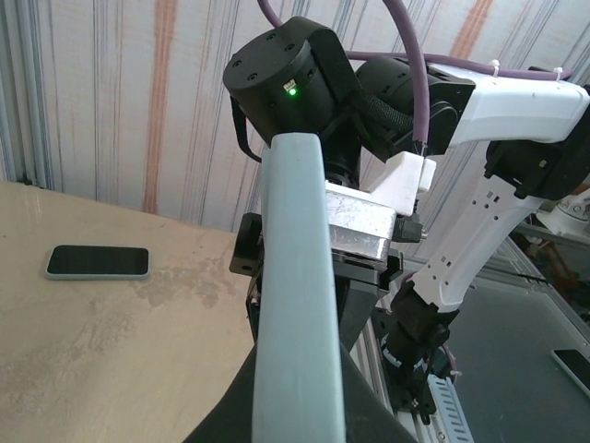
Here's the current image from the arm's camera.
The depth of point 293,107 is 21.3cm.
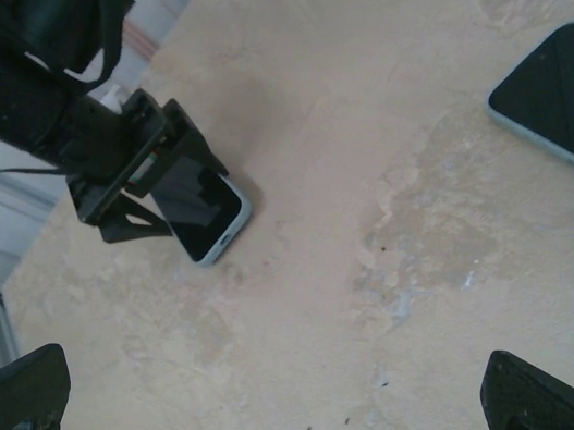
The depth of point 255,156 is 40.6cm.
